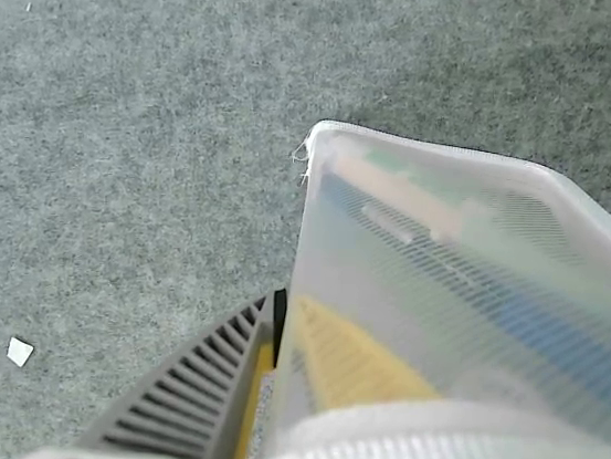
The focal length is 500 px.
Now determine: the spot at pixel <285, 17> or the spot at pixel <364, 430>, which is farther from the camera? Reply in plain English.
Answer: That would be the spot at pixel <285, 17>.
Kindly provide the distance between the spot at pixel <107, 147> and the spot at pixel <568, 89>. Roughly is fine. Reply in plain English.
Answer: Looks like 206 millimeters.
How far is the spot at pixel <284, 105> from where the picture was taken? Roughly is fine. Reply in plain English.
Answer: It's about 224 millimeters away.
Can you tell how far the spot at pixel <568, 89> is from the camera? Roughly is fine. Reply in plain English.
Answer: It's 219 millimeters away.
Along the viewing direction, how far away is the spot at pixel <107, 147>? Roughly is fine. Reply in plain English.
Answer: Maybe 230 millimeters.
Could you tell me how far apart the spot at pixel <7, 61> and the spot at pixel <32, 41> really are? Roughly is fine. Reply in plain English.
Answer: I get 15 millimeters.
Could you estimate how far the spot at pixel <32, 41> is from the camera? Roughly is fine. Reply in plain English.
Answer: Its depth is about 216 millimeters.
